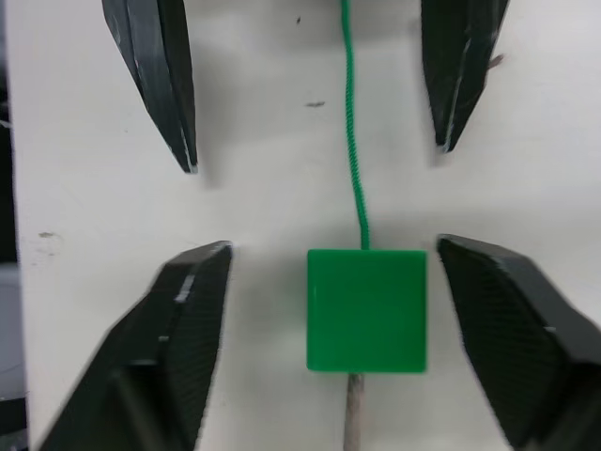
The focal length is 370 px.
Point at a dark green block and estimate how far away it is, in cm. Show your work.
Location: (366, 321)
Endpoints: (366, 371), (368, 251)
Size in pixels = √((368 − 366)² + (371 − 251)²) = 120 px
True size ≈ 2.9 cm
Distance from the camera = focal length × true size ÷ size in pixels = 370 × 2.9 ÷ 120 = 8.9 cm
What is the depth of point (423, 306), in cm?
9.0
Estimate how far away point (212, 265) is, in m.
0.09
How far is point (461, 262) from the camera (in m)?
0.09
